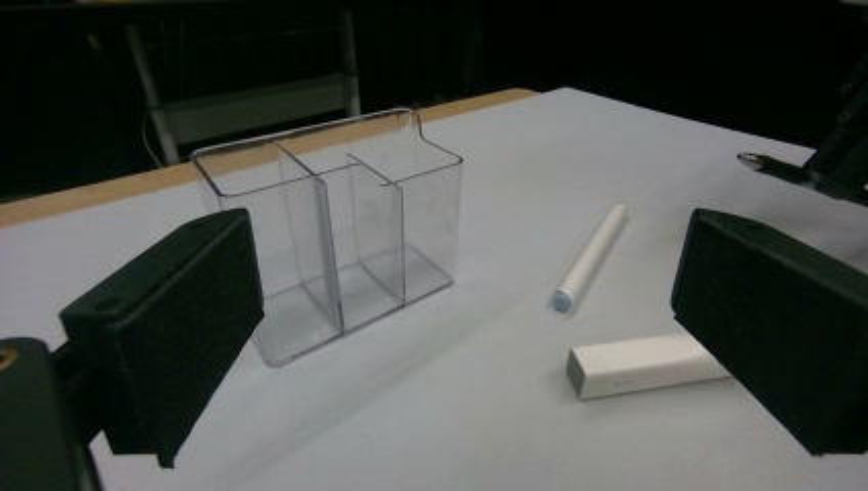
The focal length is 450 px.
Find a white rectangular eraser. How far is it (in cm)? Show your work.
Position in the image: (633, 365)
Opposite edges: (643, 338), (650, 388)
Size in pixels = √((650 − 643)² + (388 − 338)²) = 50 px
Physical size ≈ 2.5 cm
Distance = focal length × physical size ÷ size in pixels = 450 × 2.5 ÷ 50 = 22.5 cm
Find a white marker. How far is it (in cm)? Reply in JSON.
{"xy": [598, 246], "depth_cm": 31.6}
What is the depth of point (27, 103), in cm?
140.0
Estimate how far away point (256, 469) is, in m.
0.189
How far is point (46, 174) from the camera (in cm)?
152.4
